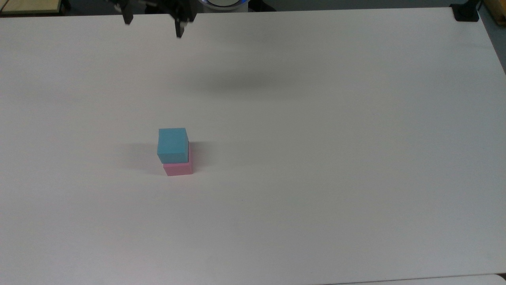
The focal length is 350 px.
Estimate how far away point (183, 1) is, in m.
0.53
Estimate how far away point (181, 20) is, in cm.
56.7
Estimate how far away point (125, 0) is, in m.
0.55
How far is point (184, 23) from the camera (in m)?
0.59
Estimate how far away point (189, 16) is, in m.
0.55
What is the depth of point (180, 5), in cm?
56.6
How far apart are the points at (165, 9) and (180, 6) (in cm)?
3.0
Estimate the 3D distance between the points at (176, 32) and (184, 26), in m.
0.02
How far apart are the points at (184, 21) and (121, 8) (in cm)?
10.6
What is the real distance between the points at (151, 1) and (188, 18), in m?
0.06
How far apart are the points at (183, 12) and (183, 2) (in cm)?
2.0
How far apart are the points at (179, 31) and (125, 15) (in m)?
0.09
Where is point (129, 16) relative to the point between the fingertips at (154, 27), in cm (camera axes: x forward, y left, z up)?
-0.7, 4.1, 1.6
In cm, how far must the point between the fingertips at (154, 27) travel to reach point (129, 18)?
4.4
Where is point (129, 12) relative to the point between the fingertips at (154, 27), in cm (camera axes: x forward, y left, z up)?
-1.1, 4.0, 2.1
